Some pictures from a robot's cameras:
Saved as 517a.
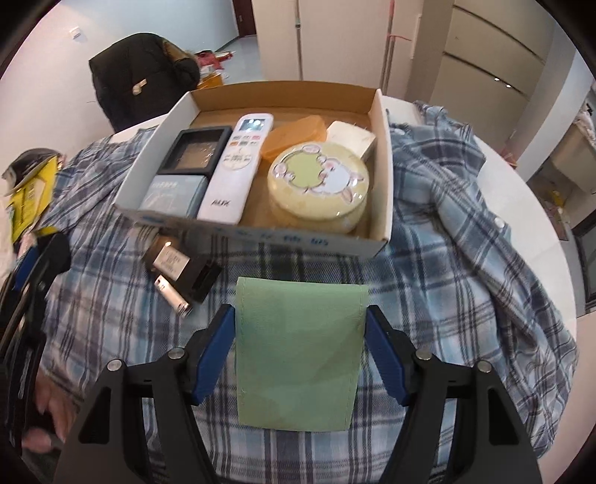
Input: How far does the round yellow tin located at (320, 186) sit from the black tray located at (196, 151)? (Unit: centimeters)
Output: 16.9
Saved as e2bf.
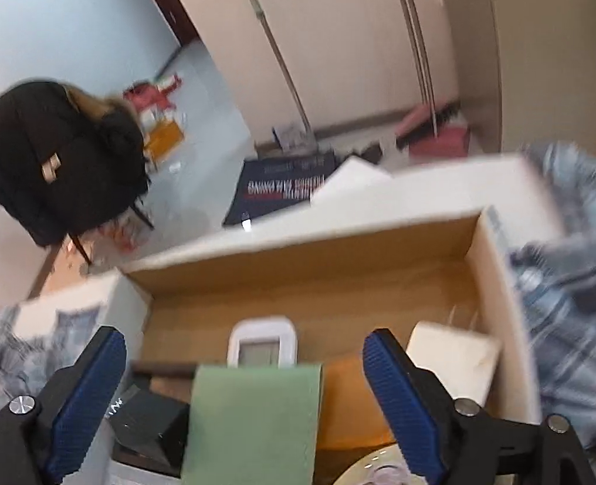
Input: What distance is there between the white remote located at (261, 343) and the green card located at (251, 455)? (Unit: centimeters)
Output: 6.5
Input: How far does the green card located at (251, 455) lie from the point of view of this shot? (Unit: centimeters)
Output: 14.8
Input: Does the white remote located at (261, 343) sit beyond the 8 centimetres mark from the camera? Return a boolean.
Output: True
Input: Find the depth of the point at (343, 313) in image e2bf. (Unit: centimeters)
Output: 20.6
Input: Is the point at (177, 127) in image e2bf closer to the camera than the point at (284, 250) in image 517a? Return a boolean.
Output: False
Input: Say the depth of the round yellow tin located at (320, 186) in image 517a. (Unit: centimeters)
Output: 14.2
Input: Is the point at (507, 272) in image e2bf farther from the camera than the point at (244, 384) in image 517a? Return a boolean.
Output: True
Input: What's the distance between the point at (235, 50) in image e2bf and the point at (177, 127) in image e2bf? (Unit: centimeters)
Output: 90.3
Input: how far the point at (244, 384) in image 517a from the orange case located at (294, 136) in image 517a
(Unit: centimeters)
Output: 18.8
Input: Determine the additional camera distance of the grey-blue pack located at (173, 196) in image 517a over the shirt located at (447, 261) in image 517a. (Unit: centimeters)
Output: 2.6
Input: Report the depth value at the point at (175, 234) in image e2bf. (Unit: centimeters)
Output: 153.5
